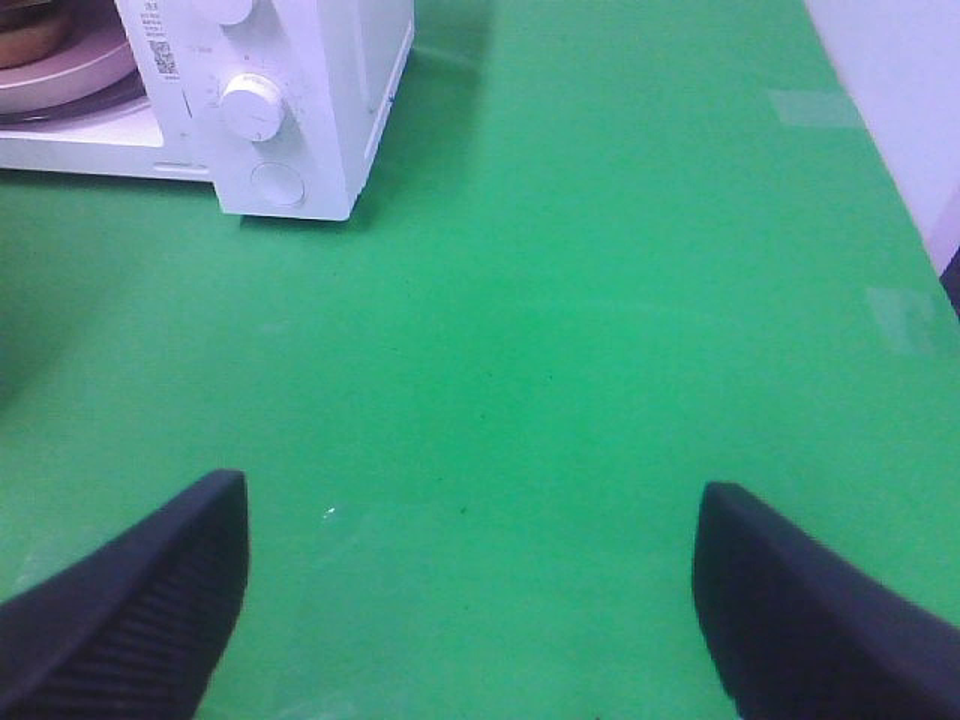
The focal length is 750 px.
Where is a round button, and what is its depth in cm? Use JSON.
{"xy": [251, 104], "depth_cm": 44.3}
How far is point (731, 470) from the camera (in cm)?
41.3
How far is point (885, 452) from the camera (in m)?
0.420
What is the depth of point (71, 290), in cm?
50.1
